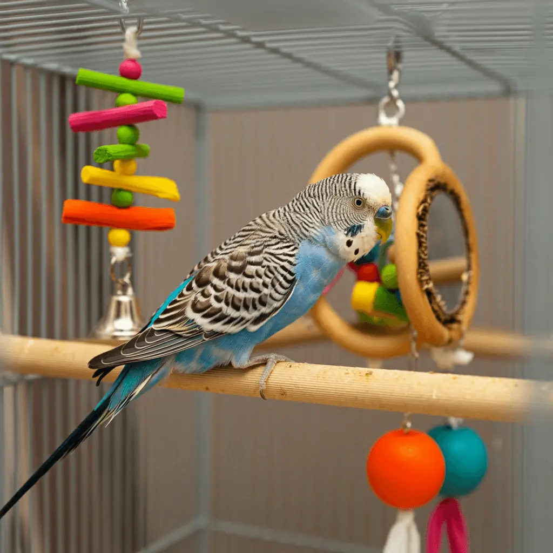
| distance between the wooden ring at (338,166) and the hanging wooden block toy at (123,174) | 0.096 meters |
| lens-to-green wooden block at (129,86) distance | 0.427 meters |
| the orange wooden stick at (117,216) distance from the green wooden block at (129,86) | 0.053 meters |
